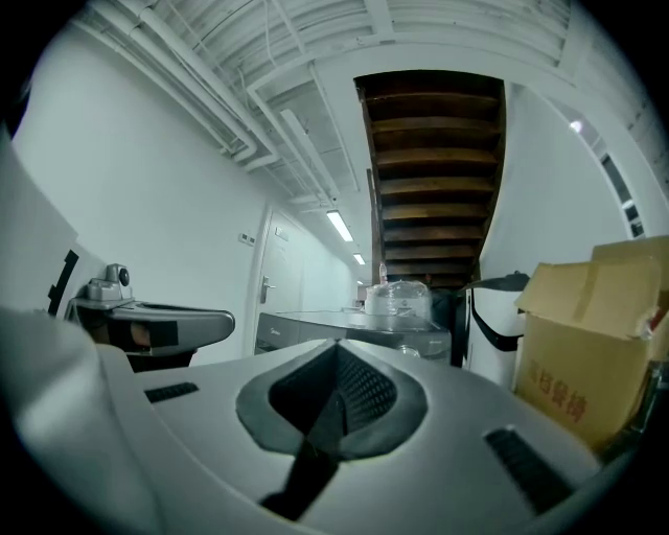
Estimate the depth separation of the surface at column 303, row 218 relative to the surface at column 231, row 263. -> approx. 1.30 meters
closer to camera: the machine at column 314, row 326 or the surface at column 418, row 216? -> the machine at column 314, row 326
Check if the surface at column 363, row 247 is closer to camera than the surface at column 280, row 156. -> nope
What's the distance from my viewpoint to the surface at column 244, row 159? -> approx. 1.43 meters
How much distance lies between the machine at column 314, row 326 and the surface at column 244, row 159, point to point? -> approx. 1.96 meters
